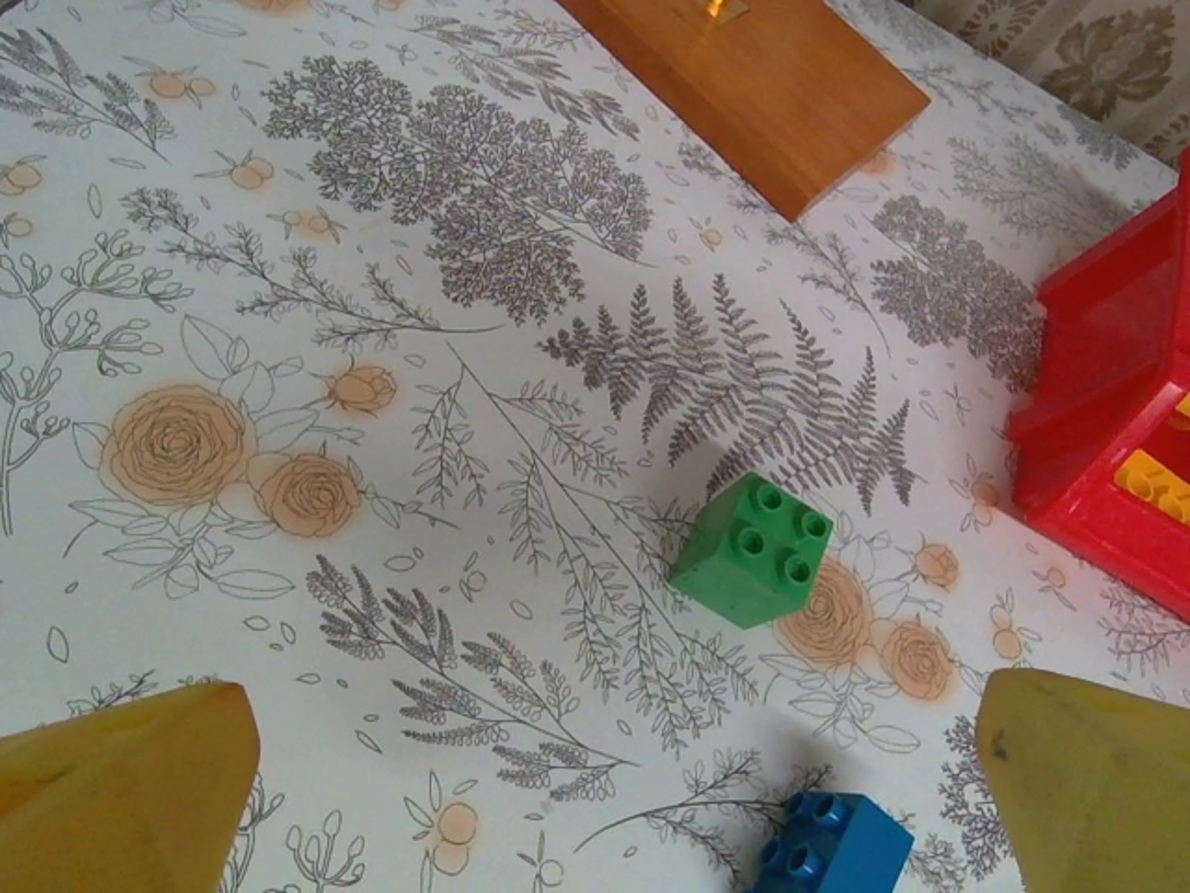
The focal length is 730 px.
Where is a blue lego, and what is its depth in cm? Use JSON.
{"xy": [832, 847], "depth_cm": 19.6}
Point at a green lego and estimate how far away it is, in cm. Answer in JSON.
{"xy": [752, 549], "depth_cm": 21.3}
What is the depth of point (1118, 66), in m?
0.429
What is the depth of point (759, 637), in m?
0.246
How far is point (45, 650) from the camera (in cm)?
18.6
